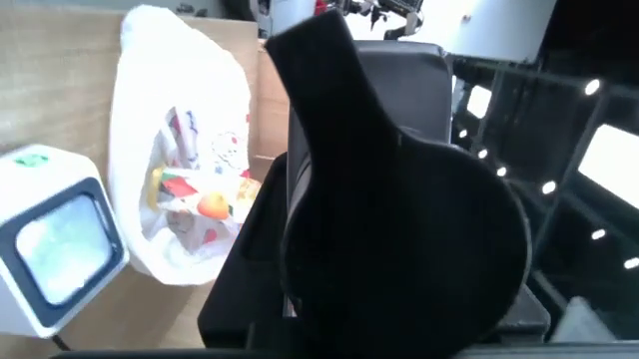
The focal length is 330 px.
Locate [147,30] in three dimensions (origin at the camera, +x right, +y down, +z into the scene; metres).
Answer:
(-0.175, -0.150, 0.330)

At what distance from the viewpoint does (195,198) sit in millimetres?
421

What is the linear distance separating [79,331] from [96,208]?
0.580 ft

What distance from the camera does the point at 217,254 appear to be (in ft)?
1.483

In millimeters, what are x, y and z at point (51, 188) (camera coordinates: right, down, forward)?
(-179, 8, 217)

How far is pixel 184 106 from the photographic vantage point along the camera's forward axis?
0.436 metres

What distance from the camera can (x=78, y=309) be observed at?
0.244 m

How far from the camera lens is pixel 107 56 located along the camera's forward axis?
31.2cm

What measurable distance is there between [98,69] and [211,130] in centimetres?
16.8

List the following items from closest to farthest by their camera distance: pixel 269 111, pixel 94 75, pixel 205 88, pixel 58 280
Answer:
pixel 58 280, pixel 94 75, pixel 205 88, pixel 269 111

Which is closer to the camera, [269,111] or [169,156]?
[169,156]

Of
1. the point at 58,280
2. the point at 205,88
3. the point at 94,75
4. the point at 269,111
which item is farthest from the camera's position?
the point at 269,111

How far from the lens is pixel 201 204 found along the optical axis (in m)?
0.422

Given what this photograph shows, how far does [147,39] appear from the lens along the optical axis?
0.328m

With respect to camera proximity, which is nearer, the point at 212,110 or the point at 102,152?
the point at 102,152

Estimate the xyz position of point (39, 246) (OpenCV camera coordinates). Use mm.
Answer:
(-183, 46, 211)

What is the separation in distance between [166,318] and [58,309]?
321 mm

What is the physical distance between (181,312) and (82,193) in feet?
1.202

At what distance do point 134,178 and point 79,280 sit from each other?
0.108 meters

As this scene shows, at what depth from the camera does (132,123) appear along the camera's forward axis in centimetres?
31.5

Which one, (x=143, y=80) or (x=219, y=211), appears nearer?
(x=143, y=80)

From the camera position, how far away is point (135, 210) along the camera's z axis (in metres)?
0.327

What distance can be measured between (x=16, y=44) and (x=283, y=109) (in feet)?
1.996
